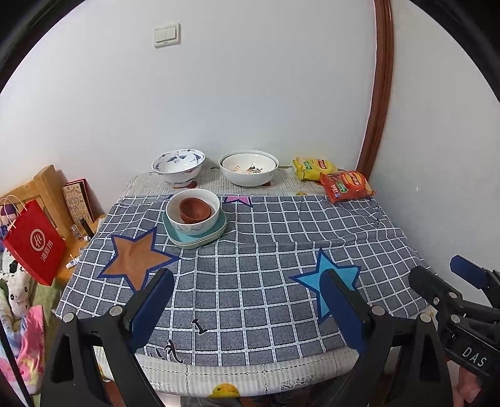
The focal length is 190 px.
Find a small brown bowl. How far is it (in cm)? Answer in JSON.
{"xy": [194, 209], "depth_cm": 43.6}
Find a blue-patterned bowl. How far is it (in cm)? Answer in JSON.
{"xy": [178, 166], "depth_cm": 65.4}
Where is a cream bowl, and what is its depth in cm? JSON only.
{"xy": [248, 167], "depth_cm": 68.4}
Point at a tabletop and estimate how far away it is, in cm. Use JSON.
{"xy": [250, 282], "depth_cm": 35.9}
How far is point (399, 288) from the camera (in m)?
0.32
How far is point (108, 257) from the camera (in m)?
0.35
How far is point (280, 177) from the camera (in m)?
0.67
